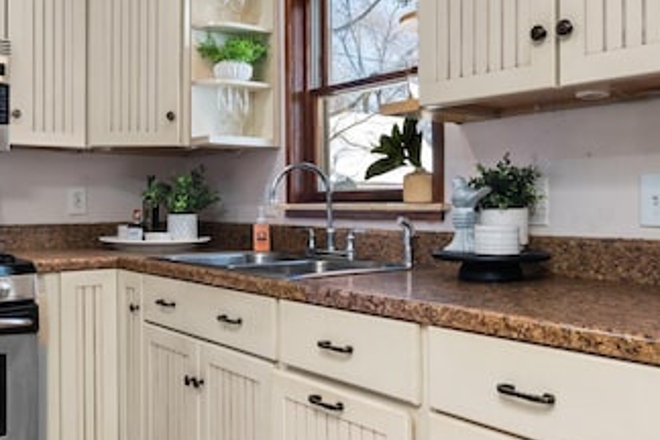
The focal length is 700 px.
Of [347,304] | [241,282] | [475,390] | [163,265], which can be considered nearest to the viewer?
[475,390]

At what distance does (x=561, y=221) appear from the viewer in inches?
70.8

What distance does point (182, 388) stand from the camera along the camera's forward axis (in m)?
2.08

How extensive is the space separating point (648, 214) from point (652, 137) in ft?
0.57

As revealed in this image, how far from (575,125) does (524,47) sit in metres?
0.36

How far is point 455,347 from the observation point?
1263mm

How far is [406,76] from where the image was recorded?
7.61 feet

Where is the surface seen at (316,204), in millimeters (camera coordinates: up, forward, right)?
(57, 2559, -52)

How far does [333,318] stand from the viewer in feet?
4.99

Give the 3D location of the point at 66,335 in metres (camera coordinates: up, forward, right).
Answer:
(-0.40, 2.36, -0.91)

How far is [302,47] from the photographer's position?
9.01 feet

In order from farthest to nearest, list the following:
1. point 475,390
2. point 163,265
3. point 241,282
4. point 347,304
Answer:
point 163,265 > point 241,282 > point 347,304 > point 475,390

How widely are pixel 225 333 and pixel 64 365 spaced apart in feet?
2.70

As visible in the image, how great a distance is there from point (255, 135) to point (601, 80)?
167 centimetres

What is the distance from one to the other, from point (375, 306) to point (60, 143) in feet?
5.88

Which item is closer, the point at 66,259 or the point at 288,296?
the point at 288,296

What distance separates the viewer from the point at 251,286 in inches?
69.2

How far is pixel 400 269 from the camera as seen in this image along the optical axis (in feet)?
6.58

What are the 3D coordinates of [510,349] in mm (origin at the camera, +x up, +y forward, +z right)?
(-212, 1169, 294)

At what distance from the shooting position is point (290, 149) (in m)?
2.74

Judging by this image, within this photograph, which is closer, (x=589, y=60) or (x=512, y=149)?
(x=589, y=60)

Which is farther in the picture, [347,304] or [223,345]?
[223,345]

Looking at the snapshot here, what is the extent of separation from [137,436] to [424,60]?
1570mm
